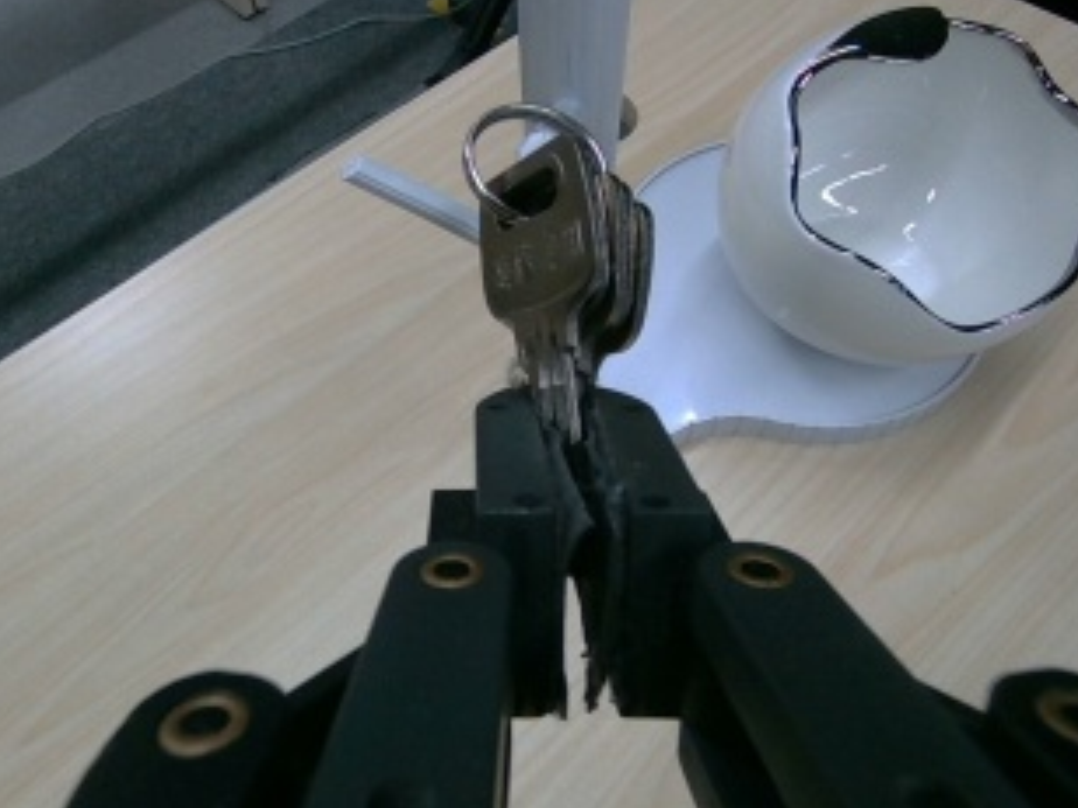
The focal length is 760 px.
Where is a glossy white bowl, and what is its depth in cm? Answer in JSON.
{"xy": [915, 176], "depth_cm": 32.5}
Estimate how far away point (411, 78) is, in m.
1.486
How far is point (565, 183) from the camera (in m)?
0.116
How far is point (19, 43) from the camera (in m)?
1.612
